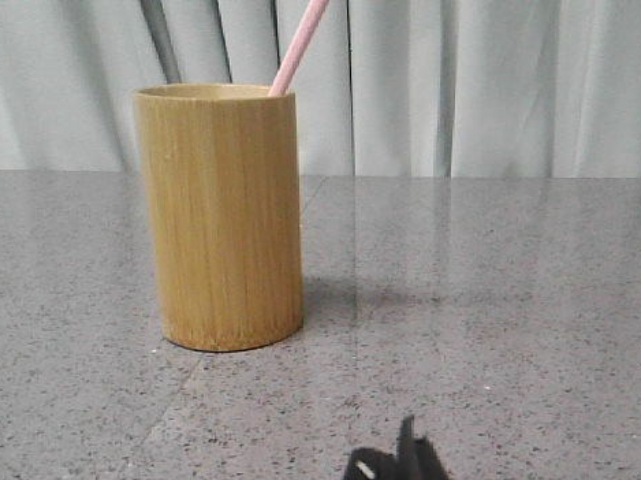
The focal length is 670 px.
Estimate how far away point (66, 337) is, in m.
0.382
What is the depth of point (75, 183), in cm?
72.9
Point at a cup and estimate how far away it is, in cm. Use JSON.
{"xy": [216, 142], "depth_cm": 31.8}
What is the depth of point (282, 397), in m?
0.319
